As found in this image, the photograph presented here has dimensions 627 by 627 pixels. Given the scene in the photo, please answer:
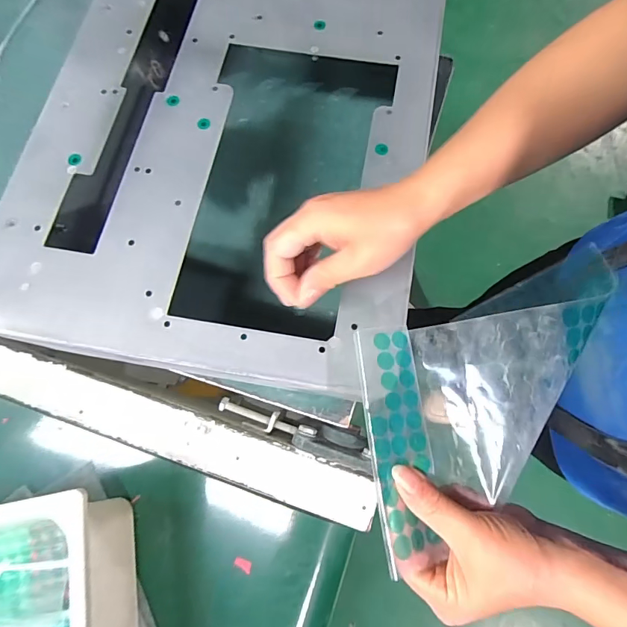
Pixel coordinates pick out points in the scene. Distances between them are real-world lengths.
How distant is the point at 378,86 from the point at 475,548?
500 millimetres

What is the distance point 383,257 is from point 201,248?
0.287 meters

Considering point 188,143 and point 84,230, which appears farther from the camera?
point 84,230

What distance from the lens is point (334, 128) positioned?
50.6cm

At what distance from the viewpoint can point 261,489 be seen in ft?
1.362

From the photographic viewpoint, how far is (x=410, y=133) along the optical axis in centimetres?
34.9

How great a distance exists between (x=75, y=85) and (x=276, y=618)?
1.695 ft

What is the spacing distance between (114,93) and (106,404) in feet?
0.981

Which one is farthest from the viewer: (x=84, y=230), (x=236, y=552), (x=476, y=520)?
(x=84, y=230)

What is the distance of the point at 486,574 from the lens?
0.229m

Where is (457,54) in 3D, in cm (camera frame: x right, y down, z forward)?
(47.9, -86.0, 128.7)

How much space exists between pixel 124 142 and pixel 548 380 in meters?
0.534

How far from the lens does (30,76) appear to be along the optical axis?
57.2 centimetres

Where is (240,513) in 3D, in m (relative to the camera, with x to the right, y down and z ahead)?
(-0.066, 0.187, 0.415)

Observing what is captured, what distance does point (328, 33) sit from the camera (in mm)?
385

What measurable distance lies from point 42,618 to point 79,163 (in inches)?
15.38

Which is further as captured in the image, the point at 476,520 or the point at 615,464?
the point at 615,464

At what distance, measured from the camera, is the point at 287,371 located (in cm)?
31.2

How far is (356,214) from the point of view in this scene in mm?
246

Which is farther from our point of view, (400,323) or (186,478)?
(186,478)

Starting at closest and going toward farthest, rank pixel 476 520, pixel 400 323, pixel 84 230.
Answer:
pixel 476 520, pixel 400 323, pixel 84 230

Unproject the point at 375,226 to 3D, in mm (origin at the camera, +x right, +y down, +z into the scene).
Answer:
(39, -53, 246)

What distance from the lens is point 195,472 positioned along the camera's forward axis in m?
0.426
